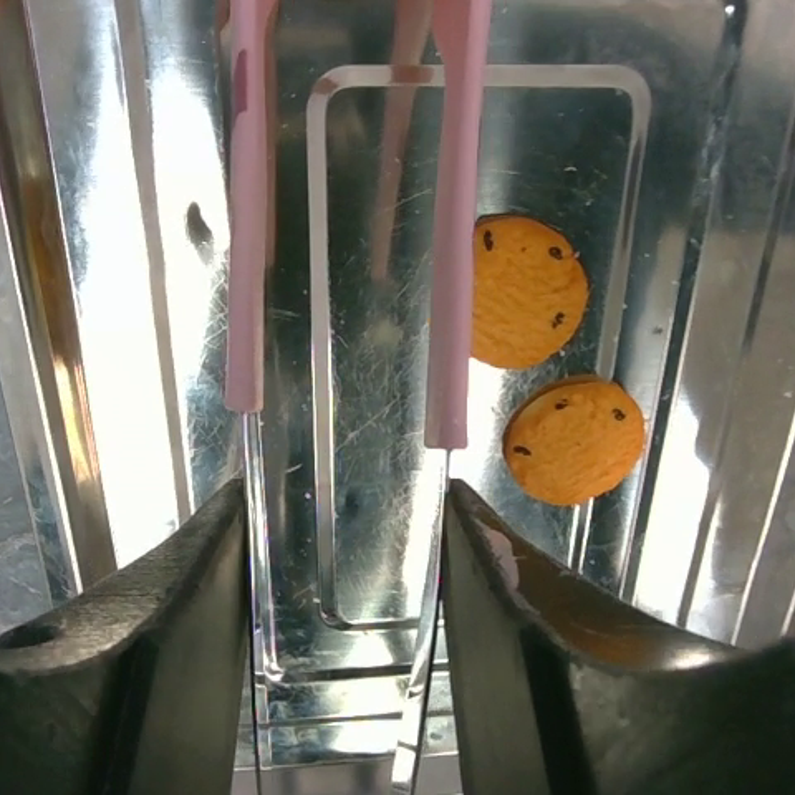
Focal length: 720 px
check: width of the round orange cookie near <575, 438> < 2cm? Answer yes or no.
No

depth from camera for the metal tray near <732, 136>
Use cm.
Close to 19.2cm.

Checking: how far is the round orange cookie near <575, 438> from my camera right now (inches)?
8.6in or so.

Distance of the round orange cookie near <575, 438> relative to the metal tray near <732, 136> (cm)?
Looks like 9.4cm.

